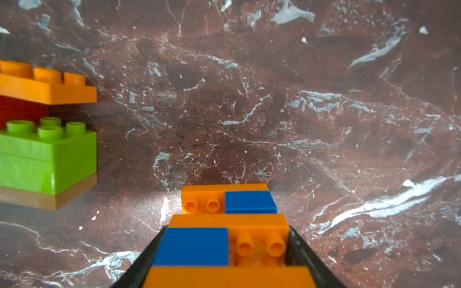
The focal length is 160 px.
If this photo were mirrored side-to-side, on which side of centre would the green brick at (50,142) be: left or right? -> right
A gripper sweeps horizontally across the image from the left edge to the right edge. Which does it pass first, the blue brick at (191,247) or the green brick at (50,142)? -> the green brick
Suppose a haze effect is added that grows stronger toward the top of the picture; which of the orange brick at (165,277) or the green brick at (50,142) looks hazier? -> the green brick
